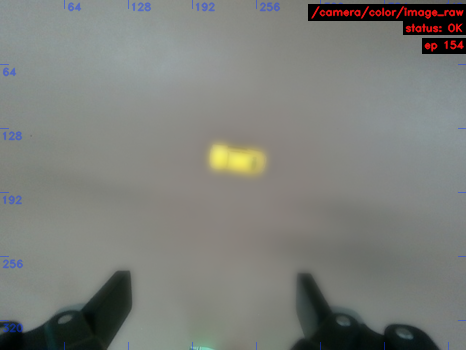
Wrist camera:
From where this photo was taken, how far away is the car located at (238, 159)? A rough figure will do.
It's about 21 in away.

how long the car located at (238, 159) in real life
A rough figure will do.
That's around 4 in.

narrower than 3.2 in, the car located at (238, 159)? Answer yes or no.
yes

